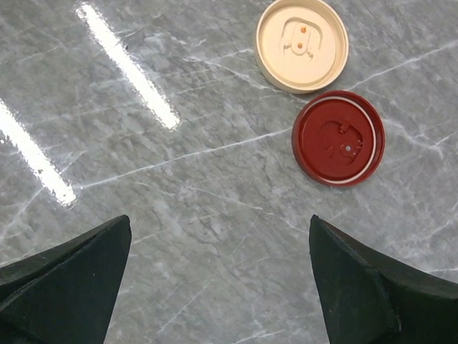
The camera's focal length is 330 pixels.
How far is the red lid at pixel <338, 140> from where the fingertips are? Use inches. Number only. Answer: 12.1
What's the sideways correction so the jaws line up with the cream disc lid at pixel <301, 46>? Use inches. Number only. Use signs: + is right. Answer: +3.6
